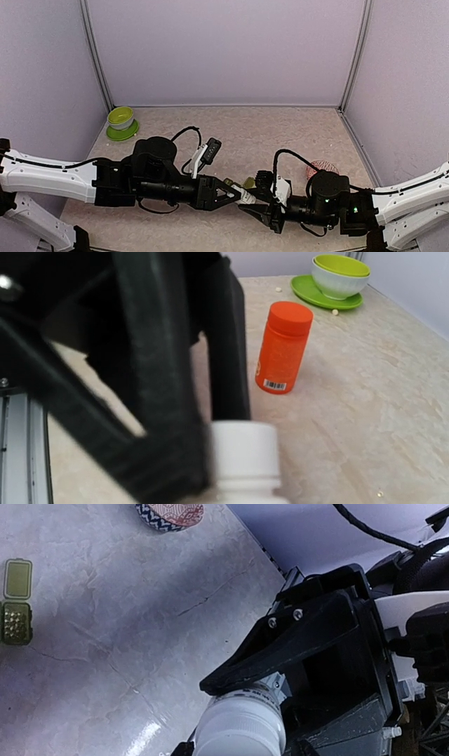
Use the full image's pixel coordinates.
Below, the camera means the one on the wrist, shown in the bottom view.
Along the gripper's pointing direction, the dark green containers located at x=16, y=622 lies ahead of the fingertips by 11.6 centimeters.
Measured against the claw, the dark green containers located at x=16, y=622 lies left.
